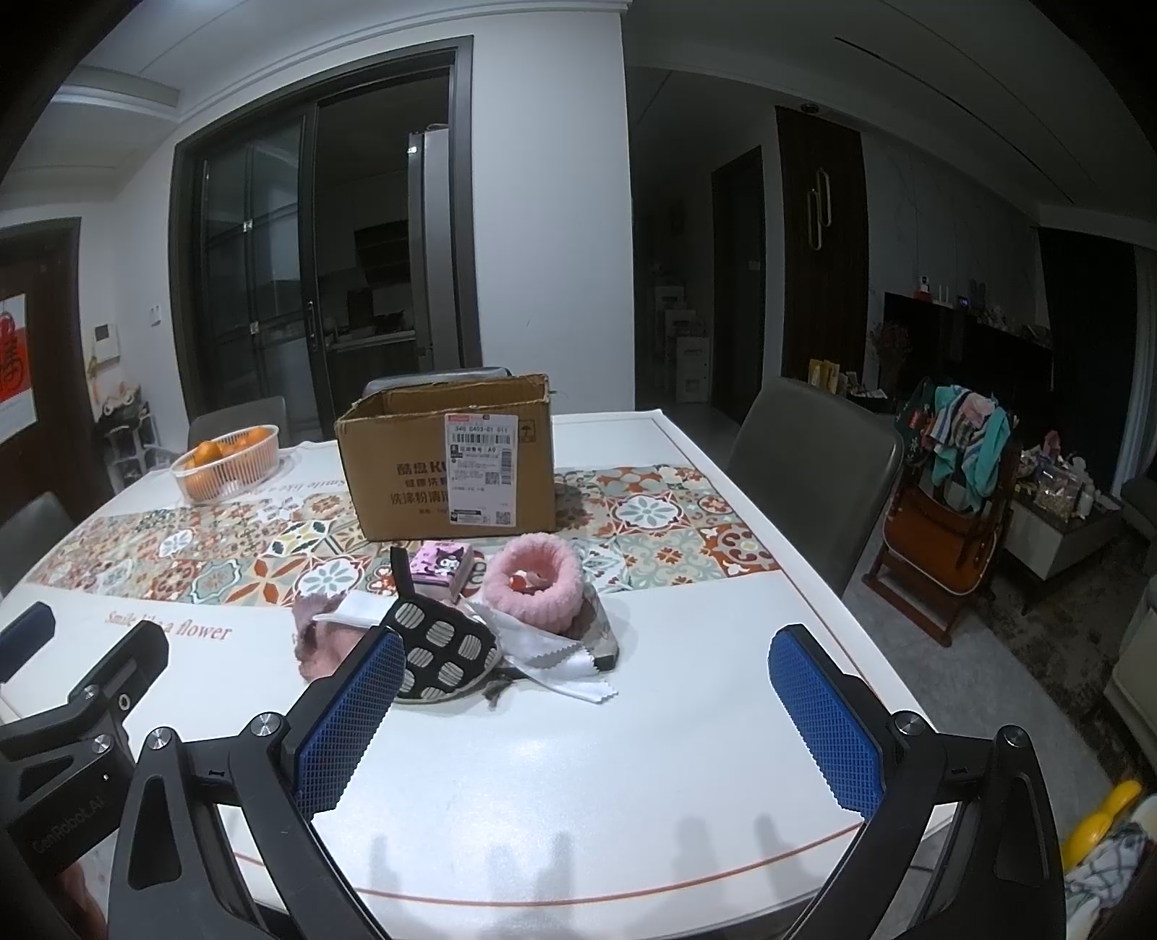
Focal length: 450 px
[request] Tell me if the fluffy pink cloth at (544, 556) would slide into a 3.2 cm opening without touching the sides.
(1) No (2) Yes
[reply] 1
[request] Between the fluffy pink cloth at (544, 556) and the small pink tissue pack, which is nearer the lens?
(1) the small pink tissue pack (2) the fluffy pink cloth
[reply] 2
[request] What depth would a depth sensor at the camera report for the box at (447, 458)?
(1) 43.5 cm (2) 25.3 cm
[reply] 1
